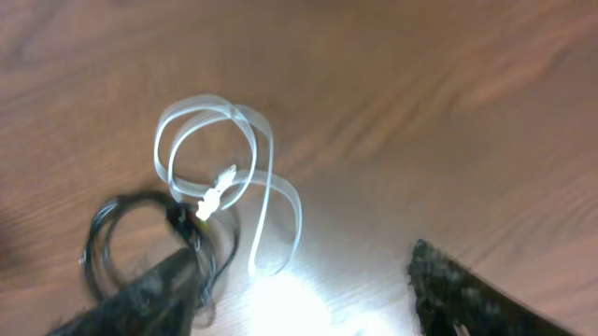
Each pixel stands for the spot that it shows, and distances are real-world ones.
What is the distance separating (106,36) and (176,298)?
0.342 metres

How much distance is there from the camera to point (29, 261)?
346mm

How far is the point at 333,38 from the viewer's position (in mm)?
317

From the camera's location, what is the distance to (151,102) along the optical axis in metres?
0.328

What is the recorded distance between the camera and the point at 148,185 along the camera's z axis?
335mm

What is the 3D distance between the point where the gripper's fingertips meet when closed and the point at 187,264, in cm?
3.4

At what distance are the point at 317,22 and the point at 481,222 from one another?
0.912 ft

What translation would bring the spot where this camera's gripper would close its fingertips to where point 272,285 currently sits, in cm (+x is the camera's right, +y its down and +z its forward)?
(-2.7, 9.8, 24.5)

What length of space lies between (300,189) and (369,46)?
6.60 inches

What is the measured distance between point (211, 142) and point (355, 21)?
199 mm

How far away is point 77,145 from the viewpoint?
1.094 feet

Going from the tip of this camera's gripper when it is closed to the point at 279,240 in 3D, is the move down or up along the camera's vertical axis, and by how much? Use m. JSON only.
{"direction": "down", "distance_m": 0.047}

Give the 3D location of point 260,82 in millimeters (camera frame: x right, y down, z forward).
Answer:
(-38, -90, 323)

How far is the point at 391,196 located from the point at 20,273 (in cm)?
43.2

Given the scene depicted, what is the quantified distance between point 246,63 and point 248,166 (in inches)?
4.35

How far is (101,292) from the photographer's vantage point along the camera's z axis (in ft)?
1.136

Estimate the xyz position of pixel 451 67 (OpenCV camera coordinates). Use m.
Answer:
(0.163, -0.104, 0.316)

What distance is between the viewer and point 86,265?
344 mm

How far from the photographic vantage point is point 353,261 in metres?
0.335

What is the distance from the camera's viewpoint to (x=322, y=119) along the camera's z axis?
32.4cm

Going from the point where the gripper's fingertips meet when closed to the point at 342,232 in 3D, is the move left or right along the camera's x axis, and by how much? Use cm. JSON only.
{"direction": "right", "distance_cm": 5.1}

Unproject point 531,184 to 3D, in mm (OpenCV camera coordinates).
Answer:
(253, 19, 323)
